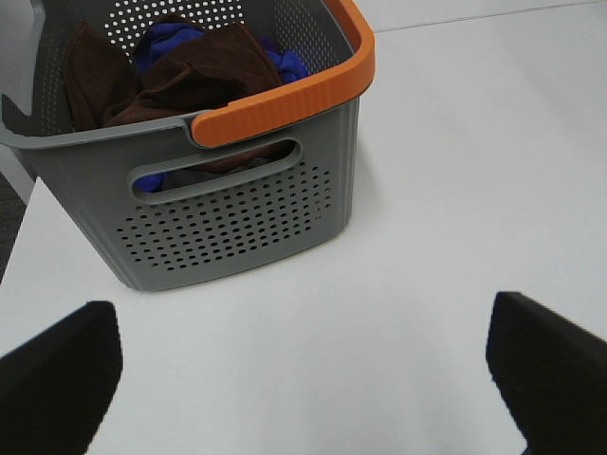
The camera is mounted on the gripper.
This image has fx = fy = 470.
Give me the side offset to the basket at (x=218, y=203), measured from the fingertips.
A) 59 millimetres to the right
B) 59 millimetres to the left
B
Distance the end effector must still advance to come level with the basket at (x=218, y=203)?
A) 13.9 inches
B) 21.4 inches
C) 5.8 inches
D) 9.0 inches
D
